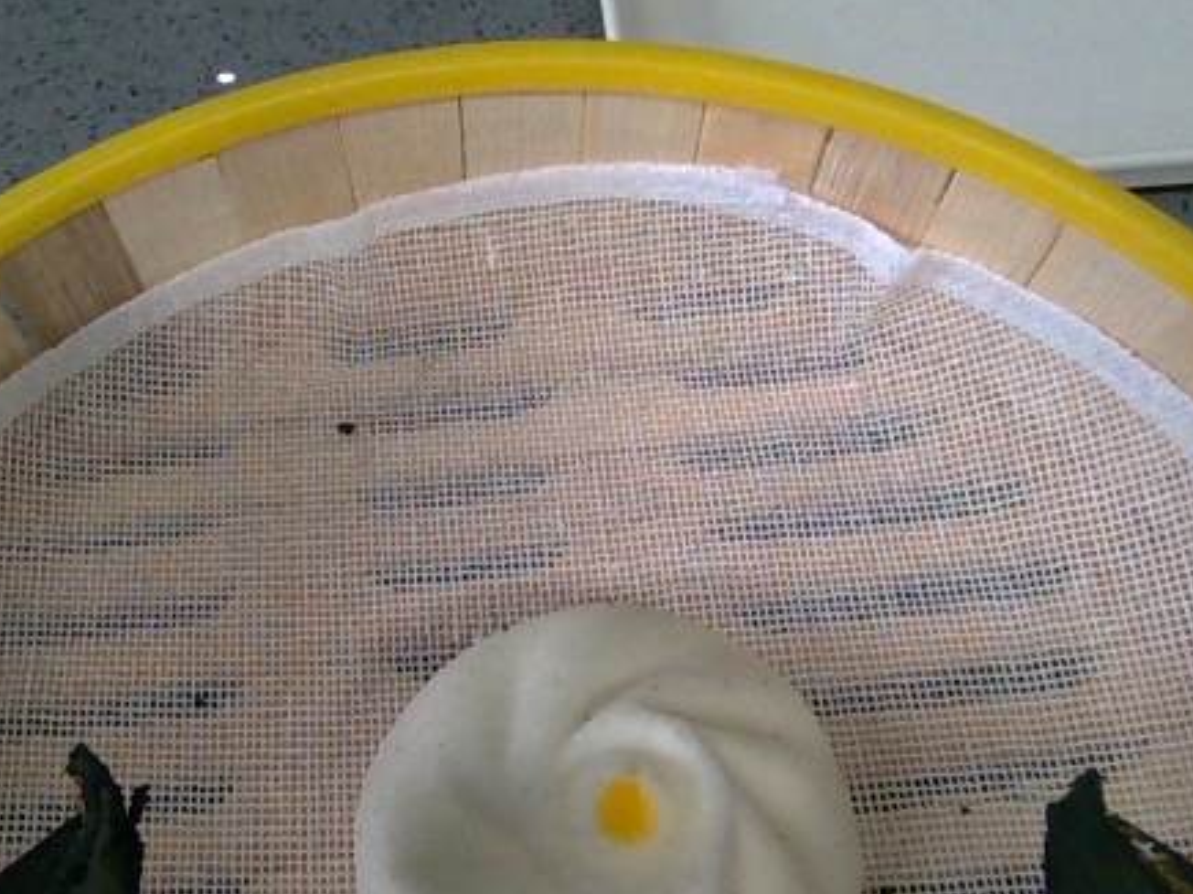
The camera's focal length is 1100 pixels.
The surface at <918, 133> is 62 millimetres above the counter.
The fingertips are 68 millimetres off the counter.
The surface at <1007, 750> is 27 millimetres above the counter.
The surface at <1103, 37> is 0 millimetres above the counter.
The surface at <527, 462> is 28 millimetres above the counter.
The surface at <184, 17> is 0 millimetres above the counter.
